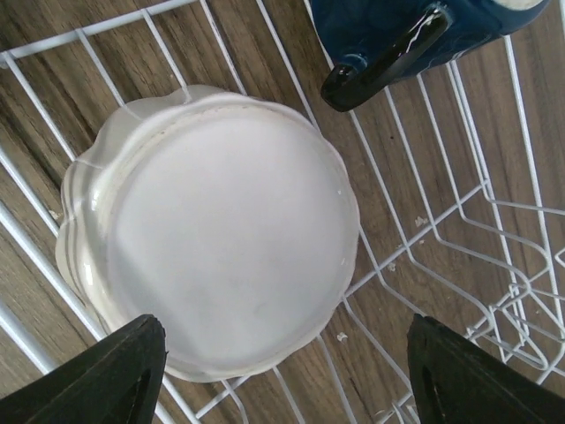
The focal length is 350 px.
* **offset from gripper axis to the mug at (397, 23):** 5.2 centimetres right / 8.4 centimetres up.
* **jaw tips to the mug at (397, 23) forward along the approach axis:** 11.1 centimetres.
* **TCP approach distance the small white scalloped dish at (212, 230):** 4.3 centimetres.
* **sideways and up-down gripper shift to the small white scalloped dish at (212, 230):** 2.8 centimetres left / 1.0 centimetres up.
